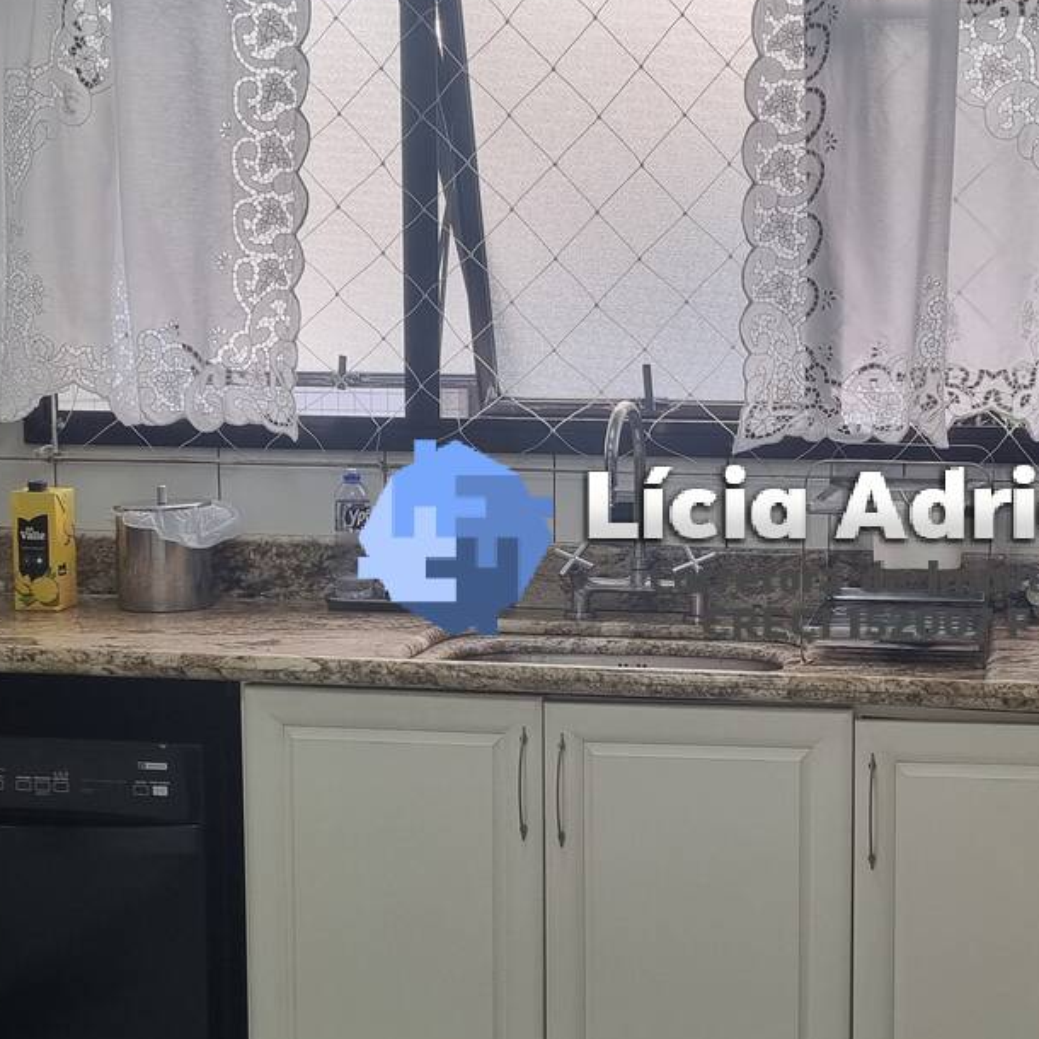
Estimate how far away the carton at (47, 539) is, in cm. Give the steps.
Edge pixels: (43, 483), (45, 612)
Physical size ≈ 21.9 cm
Size in pixels = √((45 − 43)² + (612 − 483)²) = 129 px
Focal length ≈ 1840 px
Depth = focal length × physical size ÷ size in pixels = 1840 × 21.9 ÷ 129 = 312.4 cm
